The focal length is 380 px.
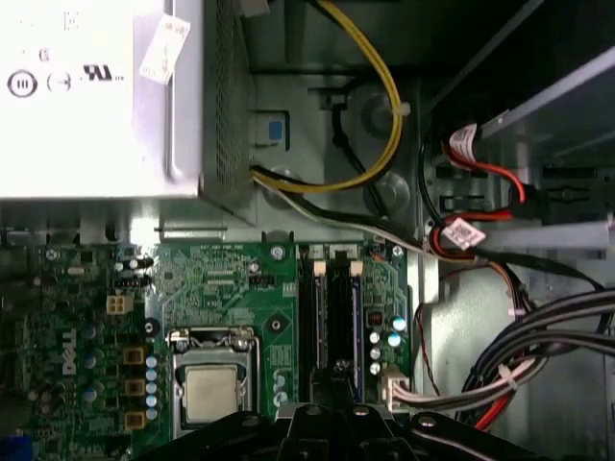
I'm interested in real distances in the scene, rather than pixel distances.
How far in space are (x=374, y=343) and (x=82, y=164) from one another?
0.181 metres

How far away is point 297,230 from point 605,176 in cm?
20.4

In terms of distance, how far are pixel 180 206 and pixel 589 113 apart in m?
0.154

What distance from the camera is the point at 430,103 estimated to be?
240 millimetres

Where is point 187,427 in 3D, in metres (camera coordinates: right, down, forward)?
(-0.068, 0.111, 0.218)

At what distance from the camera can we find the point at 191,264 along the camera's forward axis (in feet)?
0.745

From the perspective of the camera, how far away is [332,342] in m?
0.223

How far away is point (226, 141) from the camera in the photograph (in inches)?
4.94

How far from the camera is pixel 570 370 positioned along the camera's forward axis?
257 mm

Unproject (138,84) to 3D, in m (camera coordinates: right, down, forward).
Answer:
(-0.039, -0.035, 0.088)

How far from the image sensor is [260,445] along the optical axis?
10.3cm

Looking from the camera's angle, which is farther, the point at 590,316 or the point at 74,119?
the point at 590,316

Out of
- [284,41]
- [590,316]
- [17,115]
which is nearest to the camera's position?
[17,115]

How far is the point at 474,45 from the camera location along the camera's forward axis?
20.5cm

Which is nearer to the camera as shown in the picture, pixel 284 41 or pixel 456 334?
pixel 284 41

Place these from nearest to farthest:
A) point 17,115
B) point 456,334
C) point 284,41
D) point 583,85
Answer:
point 17,115, point 583,85, point 284,41, point 456,334

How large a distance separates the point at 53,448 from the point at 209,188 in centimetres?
22.0

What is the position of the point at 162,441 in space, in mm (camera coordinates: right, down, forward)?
(-84, 121, 221)

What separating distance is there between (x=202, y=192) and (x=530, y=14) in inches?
5.48

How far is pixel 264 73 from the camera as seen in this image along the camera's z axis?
0.244m

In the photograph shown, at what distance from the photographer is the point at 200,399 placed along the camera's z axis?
218mm

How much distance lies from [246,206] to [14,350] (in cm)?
16.7
